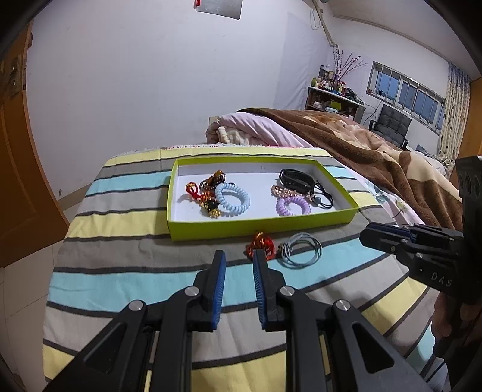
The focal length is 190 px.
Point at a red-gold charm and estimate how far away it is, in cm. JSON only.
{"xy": [260, 242], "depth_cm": 20.2}
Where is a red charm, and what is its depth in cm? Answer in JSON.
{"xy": [192, 189], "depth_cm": 26.9}
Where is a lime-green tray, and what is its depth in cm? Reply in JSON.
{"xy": [258, 227], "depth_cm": 21.5}
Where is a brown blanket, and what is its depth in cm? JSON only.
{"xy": [376, 157], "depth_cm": 59.4}
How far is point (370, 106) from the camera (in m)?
1.697
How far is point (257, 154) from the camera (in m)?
0.408
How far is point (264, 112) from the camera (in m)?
0.669
